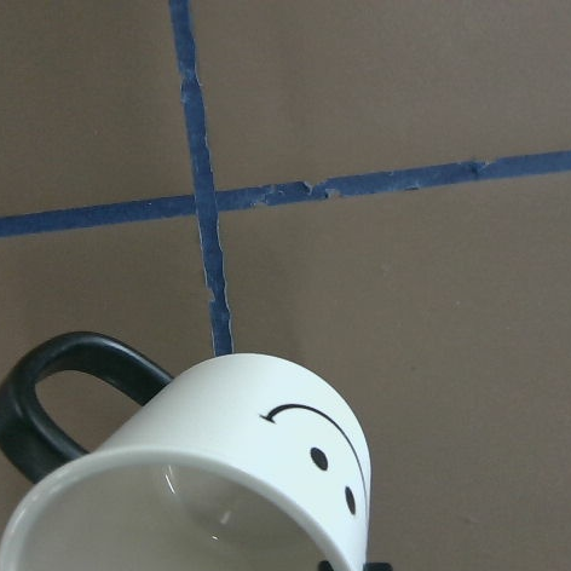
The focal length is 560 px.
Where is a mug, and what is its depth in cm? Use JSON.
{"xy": [230, 473], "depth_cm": 12.4}
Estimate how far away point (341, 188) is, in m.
0.264
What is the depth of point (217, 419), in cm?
14.2
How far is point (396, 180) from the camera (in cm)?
26.3
